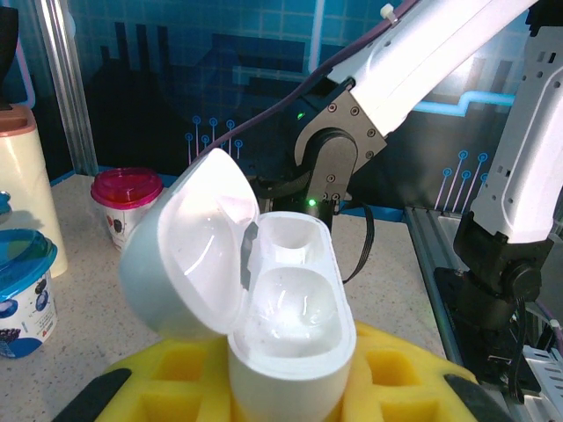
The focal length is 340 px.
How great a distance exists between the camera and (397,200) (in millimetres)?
717

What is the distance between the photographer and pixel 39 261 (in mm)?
334

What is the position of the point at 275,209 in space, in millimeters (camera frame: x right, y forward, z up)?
(-5, 292, 1)

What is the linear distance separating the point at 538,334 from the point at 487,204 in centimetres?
21.2

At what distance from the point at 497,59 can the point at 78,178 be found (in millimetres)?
833

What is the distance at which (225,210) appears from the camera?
75 millimetres

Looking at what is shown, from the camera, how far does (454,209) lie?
2.318 feet

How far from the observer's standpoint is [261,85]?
65.8 cm

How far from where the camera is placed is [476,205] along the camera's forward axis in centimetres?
38.1

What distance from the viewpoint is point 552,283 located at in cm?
53.2

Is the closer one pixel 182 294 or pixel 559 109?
pixel 182 294

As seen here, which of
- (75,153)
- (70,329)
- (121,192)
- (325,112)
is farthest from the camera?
(75,153)

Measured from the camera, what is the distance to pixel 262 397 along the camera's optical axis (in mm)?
50

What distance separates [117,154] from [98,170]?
0.070m

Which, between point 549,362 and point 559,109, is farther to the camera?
point 549,362

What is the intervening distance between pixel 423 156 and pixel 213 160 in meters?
0.663

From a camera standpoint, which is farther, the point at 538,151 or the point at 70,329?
the point at 70,329

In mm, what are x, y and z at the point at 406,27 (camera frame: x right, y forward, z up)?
(88, 237, 128)

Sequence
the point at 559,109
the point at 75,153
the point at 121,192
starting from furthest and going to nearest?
the point at 75,153
the point at 121,192
the point at 559,109

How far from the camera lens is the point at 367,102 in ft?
0.806

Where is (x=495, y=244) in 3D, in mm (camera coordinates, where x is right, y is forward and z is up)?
(226, 357, -36)

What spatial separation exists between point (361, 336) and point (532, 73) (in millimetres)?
343
